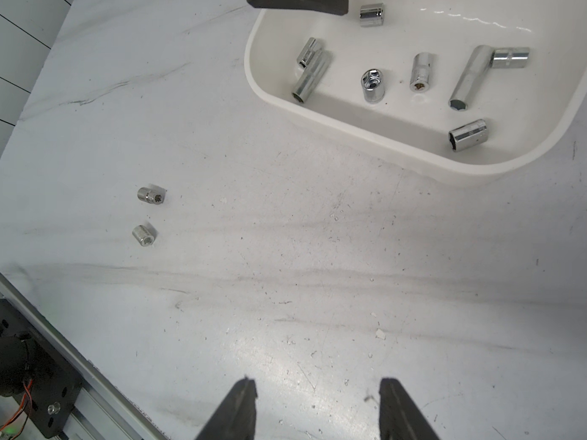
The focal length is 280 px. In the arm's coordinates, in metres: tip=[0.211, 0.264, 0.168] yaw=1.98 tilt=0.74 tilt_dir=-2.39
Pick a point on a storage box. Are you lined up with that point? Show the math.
Storage box: at (361, 132)
Where the gripper would land if lowered vertically: (374, 339)
Gap right in the image ≈ 0.004 m
Gap up in the image ≈ 0.138 m
Image right, in the arm's axes = (cos(yaw), sin(yaw)) = (cos(1.98), sin(1.98)) = (-0.398, 0.917)
Image up, in the arm's axes = (-sin(yaw), cos(yaw)) = (-0.917, -0.398)
Move = gap right × image right + gap up × image up = 0.004 × (-0.398, 0.917) + 0.138 × (-0.917, -0.398) = (-0.128, -0.051) m
Goal = tip + move = (0.211, 0.264) + (-0.128, -0.051) = (0.083, 0.213) m
Length of the move = √((-0.128)² + (-0.051)²) = 0.138 m
Lined up (within 0.02 m)? 0.138 ≥ 0.02, so no
